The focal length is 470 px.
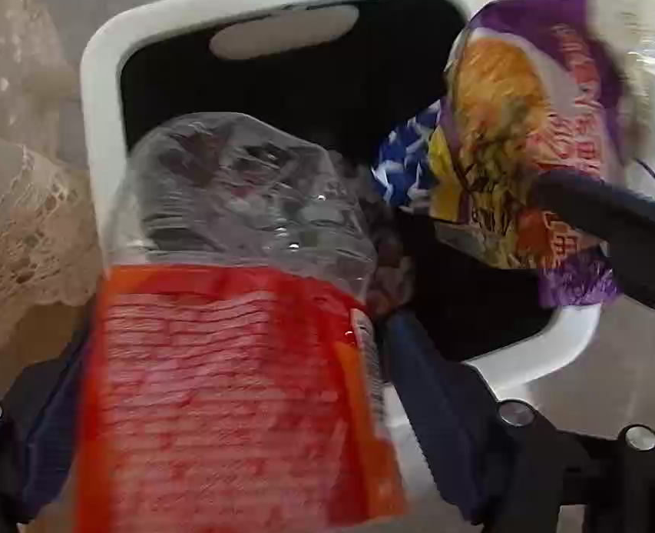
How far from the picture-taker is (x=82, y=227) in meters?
0.19

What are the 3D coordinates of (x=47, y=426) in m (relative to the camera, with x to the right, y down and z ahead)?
(-0.045, 0.028, 0.065)

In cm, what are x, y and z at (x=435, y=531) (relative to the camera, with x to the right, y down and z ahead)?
(13.3, 30.1, 47.0)

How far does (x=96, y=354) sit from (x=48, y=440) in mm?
17

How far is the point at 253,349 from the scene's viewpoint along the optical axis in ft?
0.26

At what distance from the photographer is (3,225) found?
0.462 feet

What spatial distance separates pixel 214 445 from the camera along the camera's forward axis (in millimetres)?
68

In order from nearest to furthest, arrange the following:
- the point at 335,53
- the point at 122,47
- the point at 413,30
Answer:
the point at 122,47 < the point at 413,30 < the point at 335,53

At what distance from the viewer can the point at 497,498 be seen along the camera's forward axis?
64mm

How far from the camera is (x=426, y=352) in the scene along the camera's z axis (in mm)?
96

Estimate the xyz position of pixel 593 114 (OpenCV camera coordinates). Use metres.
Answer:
(0.062, -0.032, 0.092)

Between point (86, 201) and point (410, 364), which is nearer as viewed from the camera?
point (410, 364)

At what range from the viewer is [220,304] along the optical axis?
82 mm

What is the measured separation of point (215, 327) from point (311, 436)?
0.03 m

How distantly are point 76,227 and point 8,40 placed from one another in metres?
0.21

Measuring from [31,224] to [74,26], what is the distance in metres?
0.47

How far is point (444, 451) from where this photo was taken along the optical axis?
8.0 cm

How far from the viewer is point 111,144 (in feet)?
0.59

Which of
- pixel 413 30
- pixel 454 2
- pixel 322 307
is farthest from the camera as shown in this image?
pixel 413 30

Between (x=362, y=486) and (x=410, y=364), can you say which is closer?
(x=362, y=486)

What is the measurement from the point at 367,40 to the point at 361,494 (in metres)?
0.24

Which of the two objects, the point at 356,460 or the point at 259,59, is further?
the point at 259,59

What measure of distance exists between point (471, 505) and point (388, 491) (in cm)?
1.8
